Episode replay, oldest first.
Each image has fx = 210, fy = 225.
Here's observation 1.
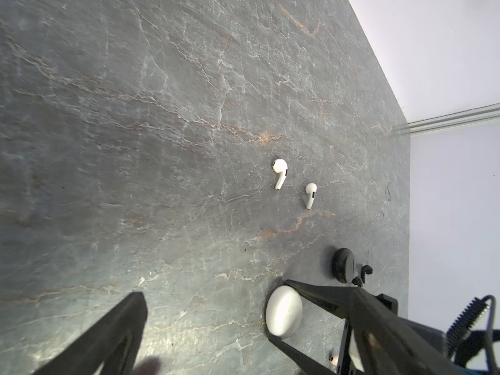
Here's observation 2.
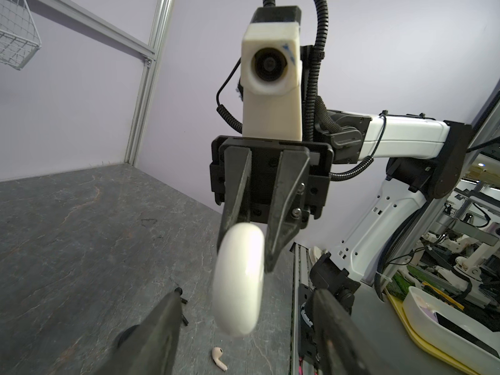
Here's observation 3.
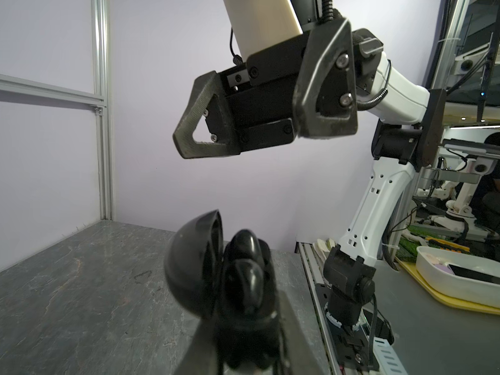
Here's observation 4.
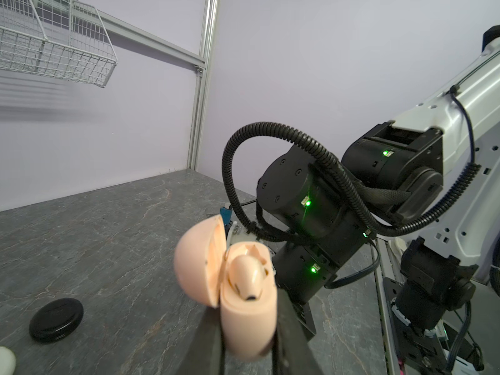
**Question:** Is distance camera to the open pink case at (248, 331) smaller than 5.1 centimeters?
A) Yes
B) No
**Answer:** B) No

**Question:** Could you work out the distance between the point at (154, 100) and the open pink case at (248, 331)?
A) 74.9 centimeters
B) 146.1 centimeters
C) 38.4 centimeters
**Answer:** A) 74.9 centimeters

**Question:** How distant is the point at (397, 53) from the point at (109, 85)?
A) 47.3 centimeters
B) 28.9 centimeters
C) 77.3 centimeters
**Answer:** C) 77.3 centimeters

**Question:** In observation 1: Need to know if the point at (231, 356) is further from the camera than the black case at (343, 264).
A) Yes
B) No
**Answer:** B) No

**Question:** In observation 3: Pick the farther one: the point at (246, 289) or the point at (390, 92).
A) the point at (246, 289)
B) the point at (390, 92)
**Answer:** B) the point at (390, 92)

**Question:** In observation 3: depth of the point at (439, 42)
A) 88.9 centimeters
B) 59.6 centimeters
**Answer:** B) 59.6 centimeters

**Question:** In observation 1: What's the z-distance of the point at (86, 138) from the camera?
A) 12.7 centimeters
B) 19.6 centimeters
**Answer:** A) 12.7 centimeters

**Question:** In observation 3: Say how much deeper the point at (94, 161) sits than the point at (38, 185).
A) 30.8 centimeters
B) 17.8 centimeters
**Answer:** B) 17.8 centimeters

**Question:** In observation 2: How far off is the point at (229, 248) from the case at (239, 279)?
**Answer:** 1.2 centimeters.

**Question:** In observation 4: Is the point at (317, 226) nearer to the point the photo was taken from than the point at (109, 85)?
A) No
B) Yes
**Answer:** B) Yes

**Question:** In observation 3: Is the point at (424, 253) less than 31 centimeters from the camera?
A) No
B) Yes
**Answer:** A) No

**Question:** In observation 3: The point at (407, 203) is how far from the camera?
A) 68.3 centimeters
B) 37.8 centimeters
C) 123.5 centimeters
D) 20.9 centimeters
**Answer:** A) 68.3 centimeters

